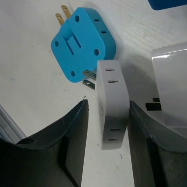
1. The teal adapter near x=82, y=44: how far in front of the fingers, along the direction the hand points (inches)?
roughly 2.2 in
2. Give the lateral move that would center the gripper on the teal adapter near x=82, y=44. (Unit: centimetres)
2.2 cm left
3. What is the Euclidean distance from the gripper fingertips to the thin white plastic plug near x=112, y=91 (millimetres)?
roughly 25 mm
